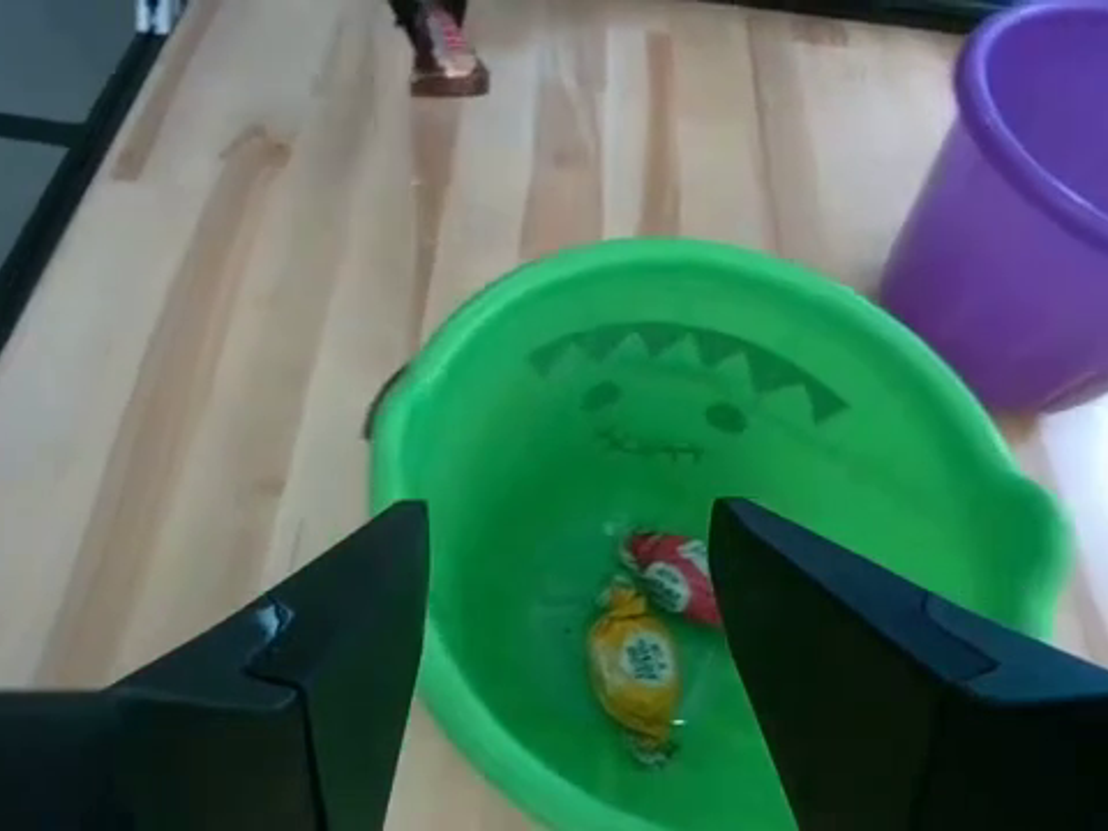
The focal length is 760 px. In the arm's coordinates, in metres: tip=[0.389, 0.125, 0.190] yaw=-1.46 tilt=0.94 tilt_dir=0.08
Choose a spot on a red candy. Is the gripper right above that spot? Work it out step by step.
Red candy: at (663, 557)
Where the gripper would land: (532, 743)
Error right in the image ≈ 0.051 m
Error up in the image ≈ 0.068 m
Image right, in the arm's axes = (cos(yaw), sin(yaw)) = (cos(-1.46), sin(-1.46)) = (0.111, -0.994)
Image up, in the arm's axes = (-sin(yaw), cos(yaw)) = (0.994, 0.111)
Move = error right · image right + error up · image up = 0.051 · (0.111, -0.994) + 0.068 · (0.994, 0.111) = (0.073, -0.043) m
New position = tip + move = (0.389, 0.125) + (0.073, -0.043) = (0.462, 0.082) m
Length of the move = √(0.073² + (-0.043)²) = 0.085 m
Lined up (within 0.02 m)? 0.085 ≥ 0.02, so no
